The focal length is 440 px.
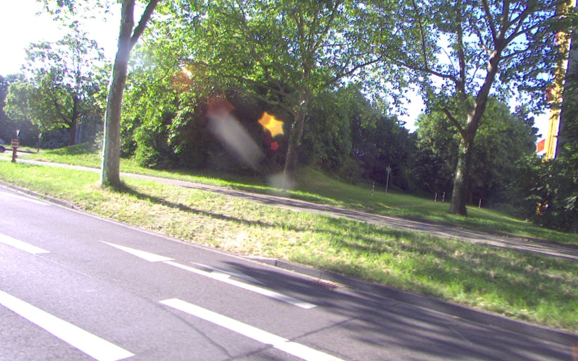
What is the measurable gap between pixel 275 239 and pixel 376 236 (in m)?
2.57

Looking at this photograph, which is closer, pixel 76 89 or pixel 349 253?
pixel 349 253

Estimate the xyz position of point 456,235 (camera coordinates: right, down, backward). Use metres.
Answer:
(5.07, 1.59, -12.78)

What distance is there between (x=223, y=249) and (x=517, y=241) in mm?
9399

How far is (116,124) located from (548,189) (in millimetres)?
16616

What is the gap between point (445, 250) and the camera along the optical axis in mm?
9728

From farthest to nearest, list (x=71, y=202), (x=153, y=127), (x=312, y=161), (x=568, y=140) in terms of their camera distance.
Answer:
(x=312, y=161) > (x=153, y=127) > (x=568, y=140) > (x=71, y=202)

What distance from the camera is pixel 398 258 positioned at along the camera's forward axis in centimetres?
879

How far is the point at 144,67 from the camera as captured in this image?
73.2 ft

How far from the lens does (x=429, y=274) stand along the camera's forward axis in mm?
7564

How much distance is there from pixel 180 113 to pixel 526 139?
3823 centimetres

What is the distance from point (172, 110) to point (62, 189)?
1428cm

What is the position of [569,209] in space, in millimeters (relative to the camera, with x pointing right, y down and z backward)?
(10704, 1063, -15746)

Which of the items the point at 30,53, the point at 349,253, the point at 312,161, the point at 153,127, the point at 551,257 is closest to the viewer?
the point at 349,253

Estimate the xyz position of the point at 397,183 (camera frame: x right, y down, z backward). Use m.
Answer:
(16.62, 0.40, -65.89)

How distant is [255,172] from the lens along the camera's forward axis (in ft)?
92.4

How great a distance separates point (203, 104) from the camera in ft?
106

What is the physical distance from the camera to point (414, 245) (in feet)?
33.3

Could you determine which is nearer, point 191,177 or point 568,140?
point 568,140

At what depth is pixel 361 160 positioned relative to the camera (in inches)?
2398

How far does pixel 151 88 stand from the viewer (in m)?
23.2

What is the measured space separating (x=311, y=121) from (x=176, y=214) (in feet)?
59.3

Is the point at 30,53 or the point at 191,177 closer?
the point at 191,177
